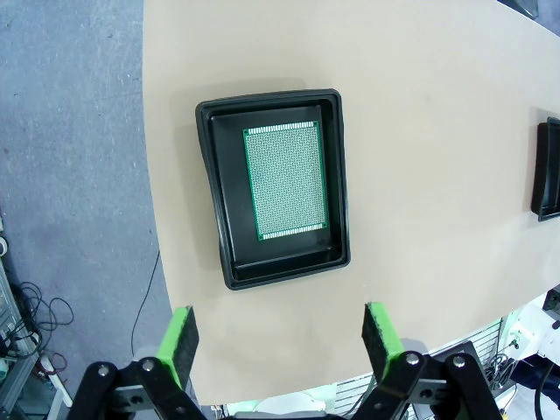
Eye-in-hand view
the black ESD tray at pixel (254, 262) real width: 13.1 cm
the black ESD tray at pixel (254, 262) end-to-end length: 19.1 cm
